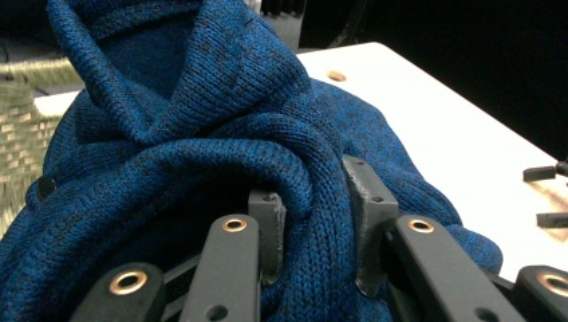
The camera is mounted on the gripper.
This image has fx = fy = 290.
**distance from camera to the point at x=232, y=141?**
Around 8.2 centimeters.

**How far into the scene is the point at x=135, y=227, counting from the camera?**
Around 8.1 centimeters.

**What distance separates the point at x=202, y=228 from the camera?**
Around 9.0 centimeters.

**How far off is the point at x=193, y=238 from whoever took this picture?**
Around 8.9 centimeters.

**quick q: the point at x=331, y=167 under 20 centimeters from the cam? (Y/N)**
Y.

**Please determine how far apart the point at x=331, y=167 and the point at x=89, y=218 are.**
Around 6.5 centimeters.

